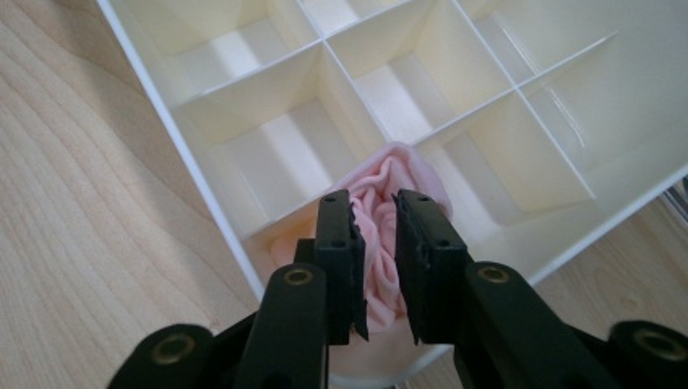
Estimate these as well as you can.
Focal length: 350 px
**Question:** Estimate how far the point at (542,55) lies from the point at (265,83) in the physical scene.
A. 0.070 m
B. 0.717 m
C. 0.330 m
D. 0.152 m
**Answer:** D

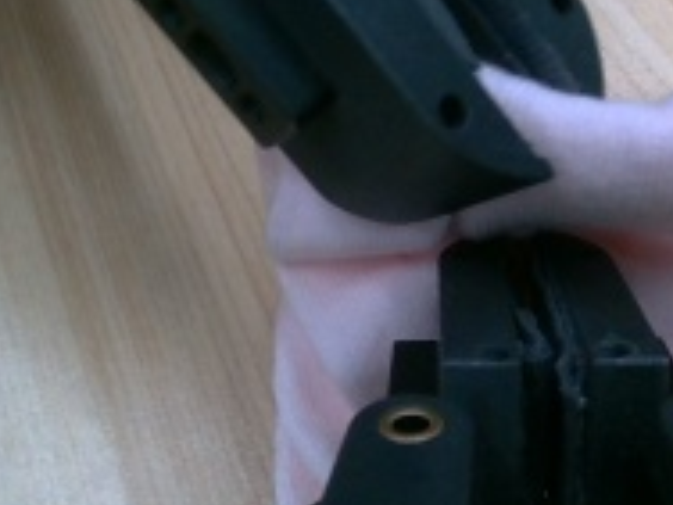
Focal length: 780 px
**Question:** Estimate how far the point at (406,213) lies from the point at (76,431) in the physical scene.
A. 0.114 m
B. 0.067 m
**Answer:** B

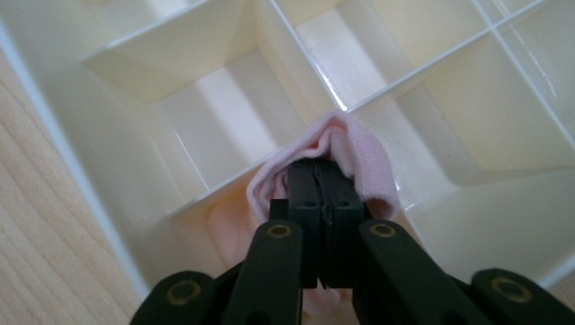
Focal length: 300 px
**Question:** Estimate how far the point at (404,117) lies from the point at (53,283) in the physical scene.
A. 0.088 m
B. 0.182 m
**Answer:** B

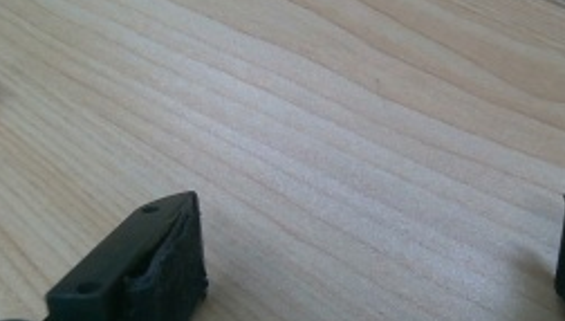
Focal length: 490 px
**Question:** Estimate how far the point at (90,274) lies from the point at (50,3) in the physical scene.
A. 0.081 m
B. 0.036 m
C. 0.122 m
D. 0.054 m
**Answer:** C

